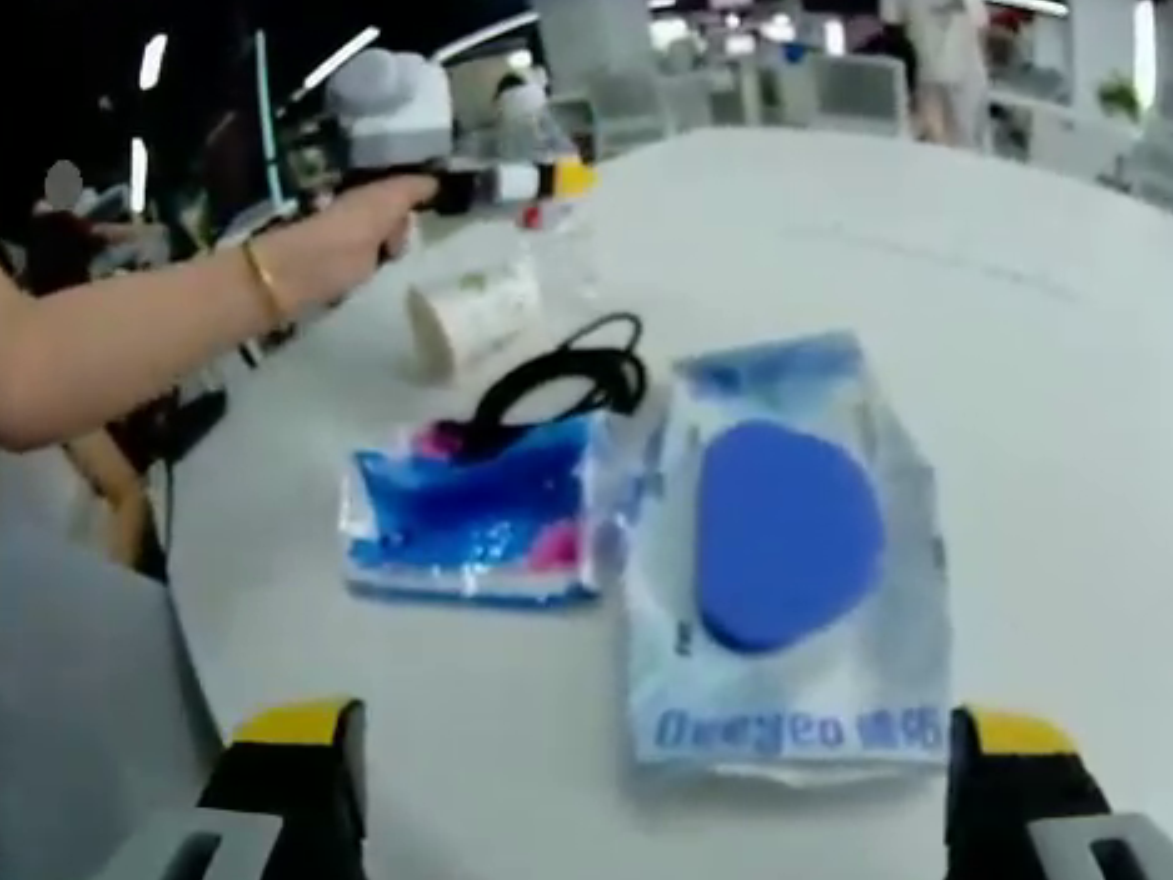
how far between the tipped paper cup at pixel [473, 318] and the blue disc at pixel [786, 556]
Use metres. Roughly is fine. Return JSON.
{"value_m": 0.25}
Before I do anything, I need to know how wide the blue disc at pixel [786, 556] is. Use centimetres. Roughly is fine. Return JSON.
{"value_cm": 7}
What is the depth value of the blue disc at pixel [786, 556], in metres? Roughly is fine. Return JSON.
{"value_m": 0.19}
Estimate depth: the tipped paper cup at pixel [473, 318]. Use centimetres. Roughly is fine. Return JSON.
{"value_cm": 33}
